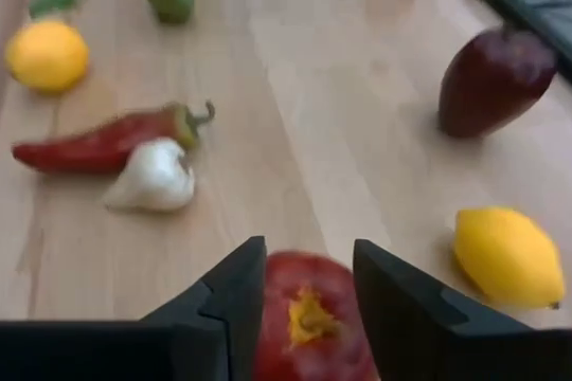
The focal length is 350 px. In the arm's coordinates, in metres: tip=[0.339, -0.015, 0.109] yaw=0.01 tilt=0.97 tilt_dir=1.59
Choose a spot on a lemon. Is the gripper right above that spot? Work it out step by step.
Lemon: pixel (505, 249)
Going straight down, the gripper lands at: (308, 291)
Error right in the picture ≈ 0.118 m
Error up in the picture ≈ 0.039 m
Picture right, in the arm's axes = (cos(yaw), sin(yaw)) = (cos(0.01), sin(0.01)) = (1.000, 0.010)
Picture up, in the arm's axes = (-sin(yaw), cos(yaw)) = (-0.010, 1.000)
Move = error right * picture right + error up * picture up = 0.118 * (1.000, 0.010) + 0.039 * (-0.010, 1.000) = (0.118, 0.040) m
Goal = tip + move = (0.339, -0.015) + (0.118, 0.040) = (0.457, 0.025) m
Length of the move = sqrt(0.118^2 + 0.040^2) = 0.125 m
Lined up (within 0.02 m)? 0.125 >= 0.02, so no
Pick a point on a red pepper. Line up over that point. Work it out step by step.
Red pepper: pixel (93, 151)
Going straight down, the gripper lands at: (308, 291)
Error right in the picture ≈ -0.143 m
Error up in the picture ≈ 0.112 m
Picture right, in the arm's axes = (cos(yaw), sin(yaw)) = (cos(0.01), sin(0.01)) = (1.000, 0.010)
Picture up, in the arm's axes = (-sin(yaw), cos(yaw)) = (-0.010, 1.000)
Move = error right * picture right + error up * picture up = -0.143 * (1.000, 0.010) + 0.112 * (-0.010, 1.000) = (-0.144, 0.111) m
Goal = tip + move = (0.339, -0.015) + (-0.144, 0.111) = (0.195, 0.096) m
Length of the move = sqrt((-0.144)^2 + 0.111^2) = 0.182 m
Lined up already (within 0.02 m)? 0.182 >= 0.02, so no
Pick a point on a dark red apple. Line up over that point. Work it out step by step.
Dark red apple: pixel (501, 72)
Going straight down, the gripper lands at: (308, 291)
Error right in the picture ≈ 0.144 m
Error up in the picture ≈ 0.160 m
Picture right, in the arm's axes = (cos(yaw), sin(yaw)) = (cos(0.01), sin(0.01)) = (1.000, 0.010)
Picture up, in the arm's axes = (-sin(yaw), cos(yaw)) = (-0.010, 1.000)
Move = error right * picture right + error up * picture up = 0.144 * (1.000, 0.010) + 0.160 * (-0.010, 1.000) = (0.142, 0.161) m
Goal = tip + move = (0.339, -0.015) + (0.142, 0.161) = (0.481, 0.146) m
Length of the move = sqrt(0.142^2 + 0.161^2) = 0.215 m
Lined up already (within 0.02 m)? 0.215 >= 0.02, so no
